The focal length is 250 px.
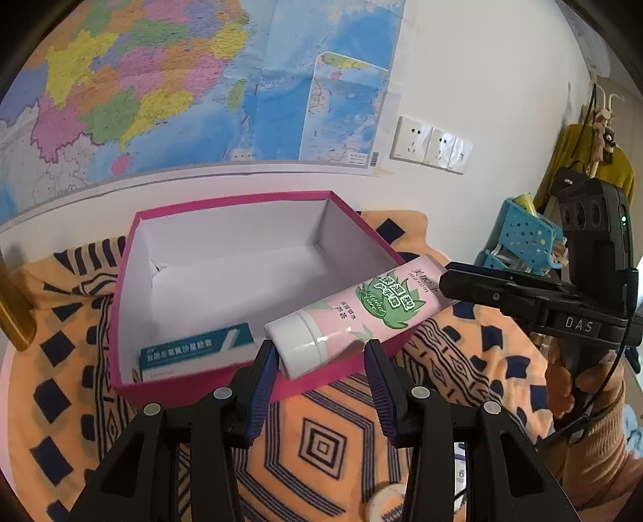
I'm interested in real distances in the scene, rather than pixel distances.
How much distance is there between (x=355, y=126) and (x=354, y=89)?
2.58 inches

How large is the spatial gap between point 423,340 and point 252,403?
29.5 cm

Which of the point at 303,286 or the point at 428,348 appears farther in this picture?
the point at 303,286

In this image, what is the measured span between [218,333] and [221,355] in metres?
0.024

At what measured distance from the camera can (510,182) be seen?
1.983 ft

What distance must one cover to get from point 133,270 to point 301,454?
257mm

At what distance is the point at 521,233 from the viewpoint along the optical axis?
0.632 m

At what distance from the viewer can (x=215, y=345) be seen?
206 millimetres

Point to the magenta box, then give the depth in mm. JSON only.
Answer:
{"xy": [132, 257], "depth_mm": 212}

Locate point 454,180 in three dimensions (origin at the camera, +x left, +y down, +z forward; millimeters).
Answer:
(-323, -250, 508)

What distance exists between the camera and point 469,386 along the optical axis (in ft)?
0.878

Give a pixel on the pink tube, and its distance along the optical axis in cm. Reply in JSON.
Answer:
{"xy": [354, 317], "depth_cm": 12.6}

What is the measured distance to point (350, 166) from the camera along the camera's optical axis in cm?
39.2

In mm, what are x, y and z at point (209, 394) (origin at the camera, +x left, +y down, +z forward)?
(40, 39, 74)

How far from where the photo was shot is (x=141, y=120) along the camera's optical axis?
205mm

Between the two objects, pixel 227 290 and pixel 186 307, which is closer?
pixel 186 307

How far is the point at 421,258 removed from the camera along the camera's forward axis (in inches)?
6.73

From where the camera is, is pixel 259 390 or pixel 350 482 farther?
pixel 350 482

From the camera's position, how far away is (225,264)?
35.3cm
